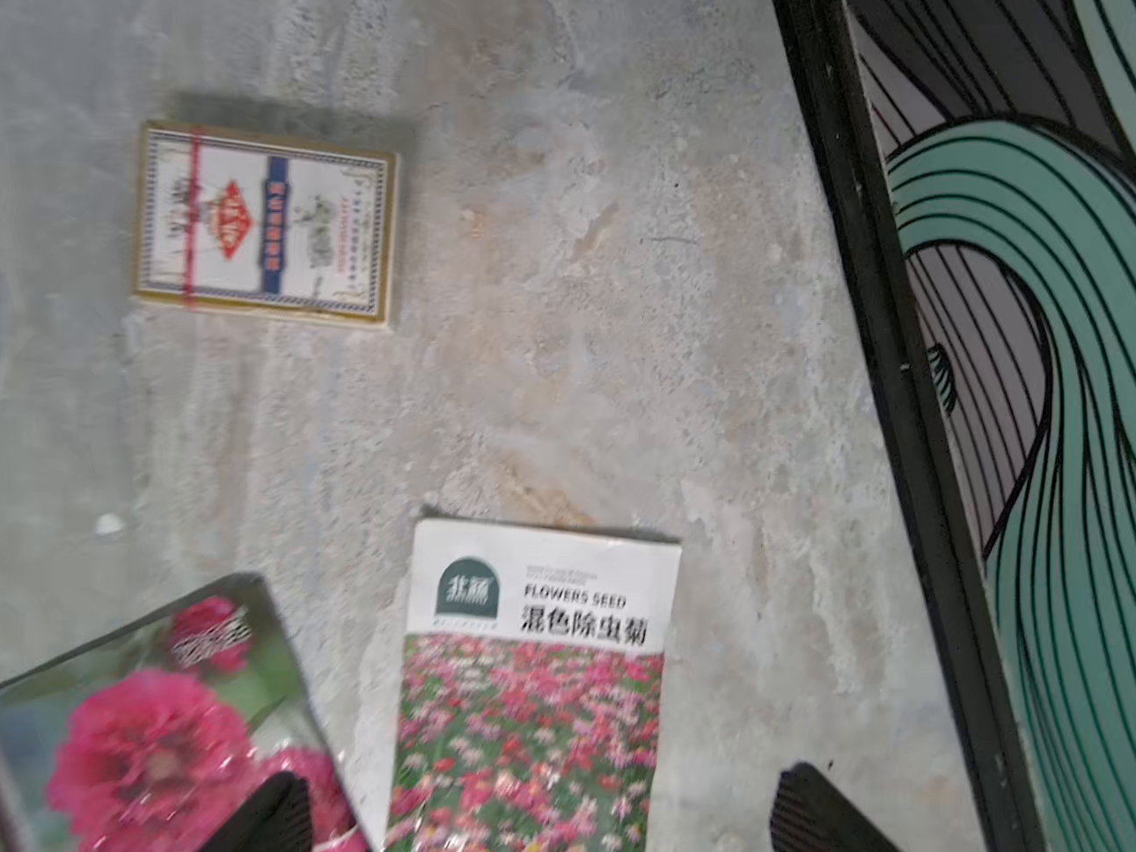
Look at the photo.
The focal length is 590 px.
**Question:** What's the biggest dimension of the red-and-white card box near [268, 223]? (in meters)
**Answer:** 0.089 meters

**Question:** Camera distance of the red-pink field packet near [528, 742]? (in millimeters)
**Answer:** 255 millimeters

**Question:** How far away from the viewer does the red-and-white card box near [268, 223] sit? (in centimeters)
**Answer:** 21.7 centimeters

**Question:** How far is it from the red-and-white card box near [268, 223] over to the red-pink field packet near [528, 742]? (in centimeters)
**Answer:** 22.0 centimeters

